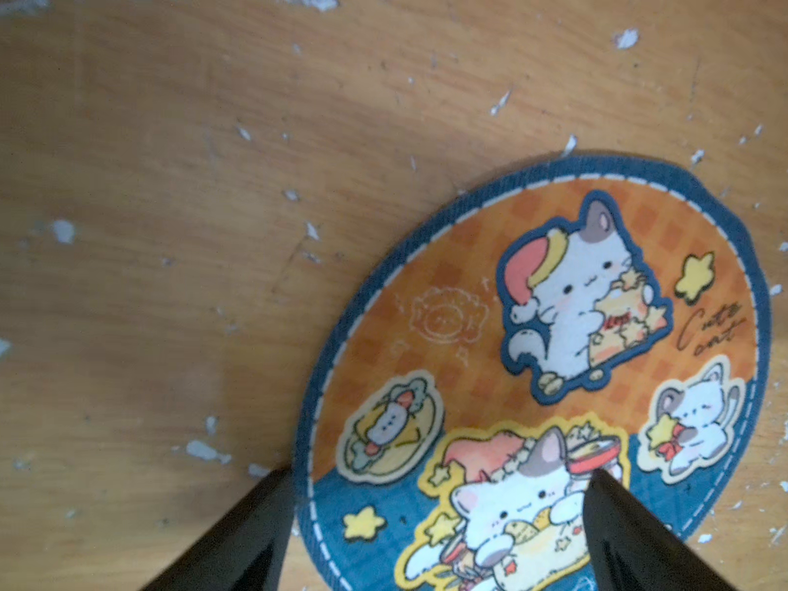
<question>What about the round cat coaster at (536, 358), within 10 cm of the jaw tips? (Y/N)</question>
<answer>Y</answer>
